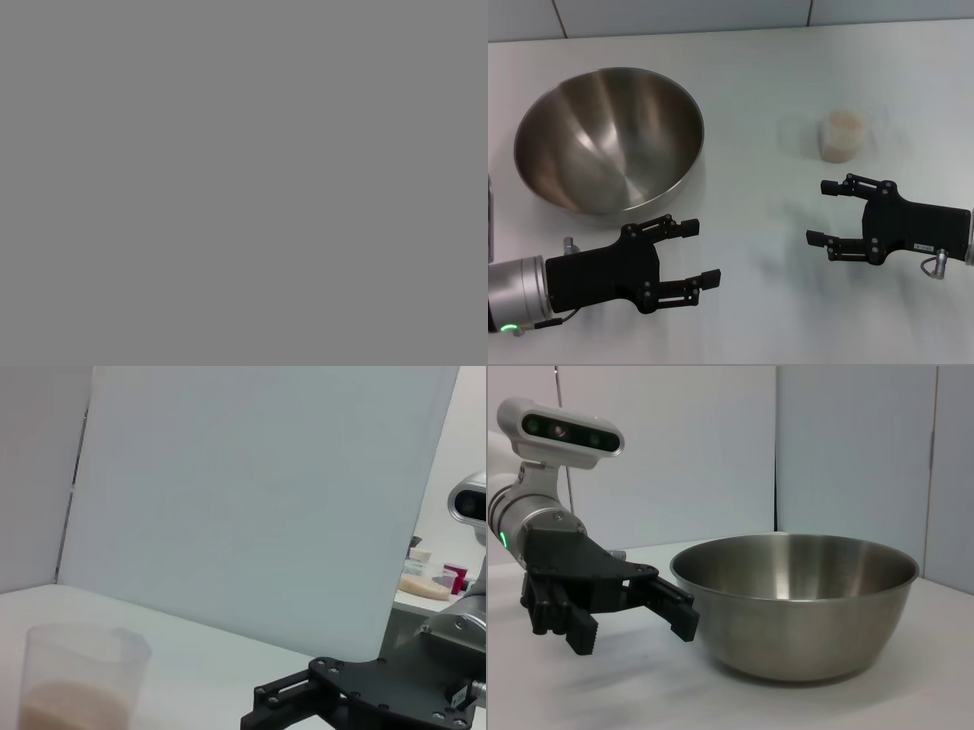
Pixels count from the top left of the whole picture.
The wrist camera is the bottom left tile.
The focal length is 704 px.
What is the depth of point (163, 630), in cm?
75.3
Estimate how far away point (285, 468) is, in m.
0.787
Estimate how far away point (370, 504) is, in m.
0.771
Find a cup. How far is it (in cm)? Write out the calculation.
Pixel: (77, 704)
Edge pixels: (19, 699), (134, 713)
Size in pixels = √((134 - 19)² + (713 - 699)²) = 116 px
True size ≈ 6.2 cm
Distance = focal length × true size / size in pixels = 704 × 6.2 / 116 = 37.6 cm
